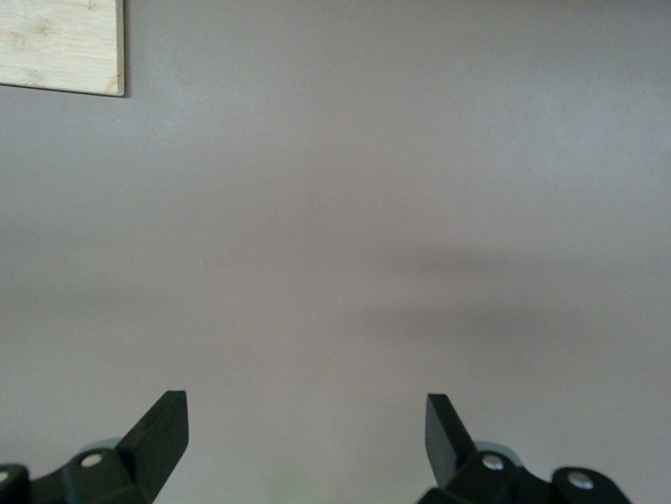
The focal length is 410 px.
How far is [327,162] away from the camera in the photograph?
51.9 centimetres

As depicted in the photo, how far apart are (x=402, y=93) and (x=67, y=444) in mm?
691

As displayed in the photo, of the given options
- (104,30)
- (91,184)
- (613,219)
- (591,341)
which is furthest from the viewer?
(591,341)

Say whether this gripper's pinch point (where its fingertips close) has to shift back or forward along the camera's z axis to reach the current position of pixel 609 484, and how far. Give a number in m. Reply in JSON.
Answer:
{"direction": "back", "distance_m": 0.070}

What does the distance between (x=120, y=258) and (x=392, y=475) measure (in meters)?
0.517

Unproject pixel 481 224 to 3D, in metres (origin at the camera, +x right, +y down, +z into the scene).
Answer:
(0.193, -0.040, 0.545)

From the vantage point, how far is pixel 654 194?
0.543m

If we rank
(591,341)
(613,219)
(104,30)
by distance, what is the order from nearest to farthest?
(104,30) < (613,219) < (591,341)

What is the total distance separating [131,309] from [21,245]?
0.161 m

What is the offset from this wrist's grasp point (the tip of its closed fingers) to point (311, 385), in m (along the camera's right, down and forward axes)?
(-0.027, 0.133, 0.428)

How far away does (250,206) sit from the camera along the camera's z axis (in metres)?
0.529

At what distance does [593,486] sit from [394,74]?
19.28 inches

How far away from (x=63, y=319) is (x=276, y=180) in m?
0.354

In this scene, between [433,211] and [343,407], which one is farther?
[343,407]

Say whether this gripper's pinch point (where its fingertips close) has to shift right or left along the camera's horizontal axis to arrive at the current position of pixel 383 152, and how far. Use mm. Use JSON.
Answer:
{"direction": "right", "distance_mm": 68}

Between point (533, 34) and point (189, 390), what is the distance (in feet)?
2.161

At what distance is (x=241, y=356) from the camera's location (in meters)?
0.577

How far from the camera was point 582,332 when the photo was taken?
587mm

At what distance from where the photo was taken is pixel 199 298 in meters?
0.556

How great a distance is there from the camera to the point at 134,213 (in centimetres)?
52.6

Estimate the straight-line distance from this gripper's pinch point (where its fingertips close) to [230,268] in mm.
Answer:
408

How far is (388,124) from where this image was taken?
51.1 cm

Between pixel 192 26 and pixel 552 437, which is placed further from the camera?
pixel 552 437

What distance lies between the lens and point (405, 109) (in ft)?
1.665

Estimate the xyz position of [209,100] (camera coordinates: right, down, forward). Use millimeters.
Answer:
(-159, -189, 497)

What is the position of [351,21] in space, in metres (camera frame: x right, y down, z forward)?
(0.016, -0.277, 0.482)

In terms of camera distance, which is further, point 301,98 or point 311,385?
point 311,385
